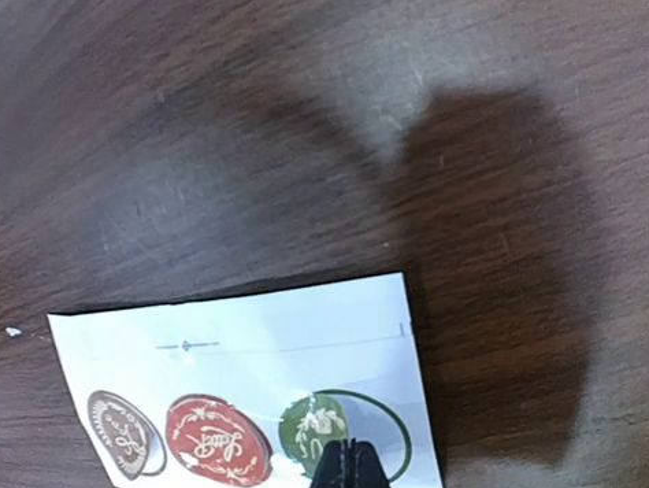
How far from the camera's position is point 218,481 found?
12.5 cm

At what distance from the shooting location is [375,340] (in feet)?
0.335

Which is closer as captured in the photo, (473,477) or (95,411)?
(473,477)

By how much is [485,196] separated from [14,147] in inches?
5.47

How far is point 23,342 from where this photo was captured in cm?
14.0

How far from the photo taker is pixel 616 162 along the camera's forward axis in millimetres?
81

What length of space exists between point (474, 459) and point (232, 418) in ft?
0.208

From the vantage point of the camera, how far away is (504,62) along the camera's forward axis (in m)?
0.084

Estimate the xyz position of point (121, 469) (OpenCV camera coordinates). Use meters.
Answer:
(-0.071, 0.079, 0.138)

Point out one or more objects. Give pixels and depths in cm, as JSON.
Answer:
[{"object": "green sticker", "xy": [311, 422], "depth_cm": 11.1}, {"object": "white sticker strip", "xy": [280, 342], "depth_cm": 10.9}]

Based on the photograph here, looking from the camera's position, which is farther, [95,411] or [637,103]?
[95,411]

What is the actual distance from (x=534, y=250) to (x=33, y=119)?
5.59 inches

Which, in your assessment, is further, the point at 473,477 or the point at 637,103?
the point at 473,477

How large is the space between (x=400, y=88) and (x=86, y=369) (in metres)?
0.124

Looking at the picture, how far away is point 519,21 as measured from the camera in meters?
0.081

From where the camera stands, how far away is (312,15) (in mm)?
92

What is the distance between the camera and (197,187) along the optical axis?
10.8cm

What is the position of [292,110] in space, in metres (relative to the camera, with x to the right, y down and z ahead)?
(-0.007, -0.029, 0.098)
